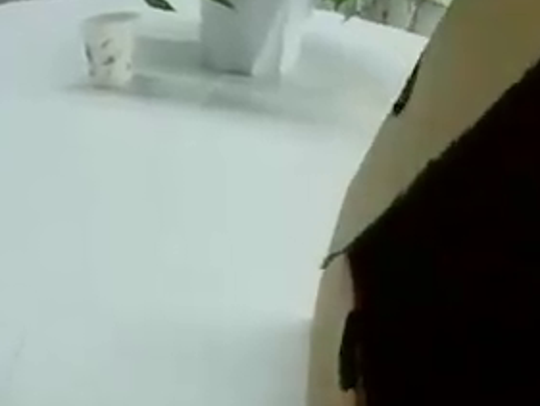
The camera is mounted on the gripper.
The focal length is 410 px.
**Question:** Tell me the distance from the viewpoint to the point at (195, 143).
1) 36.3 cm 2) 19.5 cm
**Answer:** 1) 36.3 cm

**Question:** Which is further off, the point at (202, 331) or the point at (256, 16)?
1) the point at (202, 331) 2) the point at (256, 16)
**Answer:** 2) the point at (256, 16)

**Question:** Please tell me the depth of the point at (360, 99) as seen from the camera.
1) 10.9 cm 2) 49.6 cm 3) 30.0 cm 4) 18.1 cm
**Answer:** 2) 49.6 cm

